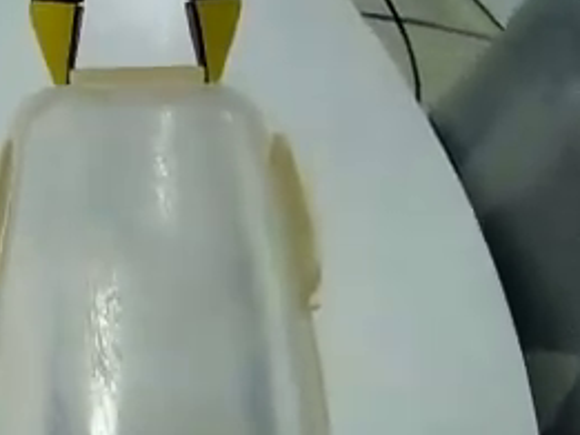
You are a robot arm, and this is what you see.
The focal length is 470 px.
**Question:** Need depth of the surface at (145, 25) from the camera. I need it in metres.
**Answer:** ~0.42m.

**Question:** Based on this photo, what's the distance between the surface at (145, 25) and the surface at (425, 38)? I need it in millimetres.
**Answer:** ~2072mm.

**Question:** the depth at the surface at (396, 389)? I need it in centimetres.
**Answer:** ~25cm.

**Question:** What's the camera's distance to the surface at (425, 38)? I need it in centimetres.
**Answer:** ~217cm.

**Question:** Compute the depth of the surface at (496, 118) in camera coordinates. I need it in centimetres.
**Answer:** ~36cm.

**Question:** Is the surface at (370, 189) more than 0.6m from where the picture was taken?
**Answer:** Nope.

